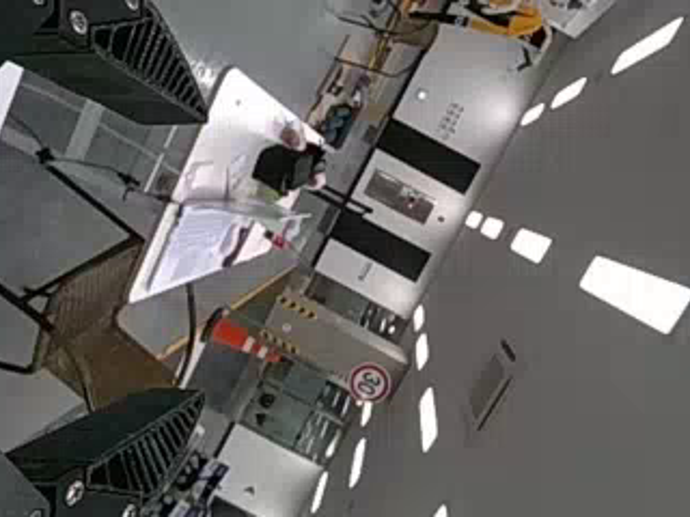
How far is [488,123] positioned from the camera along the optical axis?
355.68 inches

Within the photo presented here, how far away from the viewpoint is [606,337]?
280.4 centimetres

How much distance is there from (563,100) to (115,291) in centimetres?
676.7

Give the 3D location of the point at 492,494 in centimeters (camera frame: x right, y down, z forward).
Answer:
(104.4, 166.7, 321.1)

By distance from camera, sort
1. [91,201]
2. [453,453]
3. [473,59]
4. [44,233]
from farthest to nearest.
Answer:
[473,59]
[453,453]
[44,233]
[91,201]

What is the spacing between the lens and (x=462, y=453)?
4024 mm

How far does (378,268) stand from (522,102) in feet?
14.37

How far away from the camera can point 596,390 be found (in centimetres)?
264.3

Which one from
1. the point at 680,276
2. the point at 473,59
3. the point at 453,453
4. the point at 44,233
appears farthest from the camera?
the point at 473,59

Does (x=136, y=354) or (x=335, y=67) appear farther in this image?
(x=335, y=67)

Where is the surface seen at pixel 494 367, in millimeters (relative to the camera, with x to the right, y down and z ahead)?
(1398, 1013, 4246)

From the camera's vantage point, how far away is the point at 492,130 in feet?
29.67

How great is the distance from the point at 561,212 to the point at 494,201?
3237 millimetres

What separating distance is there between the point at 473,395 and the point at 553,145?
358.5cm

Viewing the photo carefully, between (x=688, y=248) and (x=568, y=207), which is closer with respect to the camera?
(x=688, y=248)

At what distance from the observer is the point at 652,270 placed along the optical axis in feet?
8.80

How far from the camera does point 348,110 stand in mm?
5295

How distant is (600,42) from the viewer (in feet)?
20.38

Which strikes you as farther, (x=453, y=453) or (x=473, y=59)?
(x=473, y=59)

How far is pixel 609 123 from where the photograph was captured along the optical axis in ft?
14.68

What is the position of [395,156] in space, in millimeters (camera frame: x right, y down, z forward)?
(1034, -2055, 9296)

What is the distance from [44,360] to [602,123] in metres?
5.09

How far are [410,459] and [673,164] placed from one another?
402.1cm
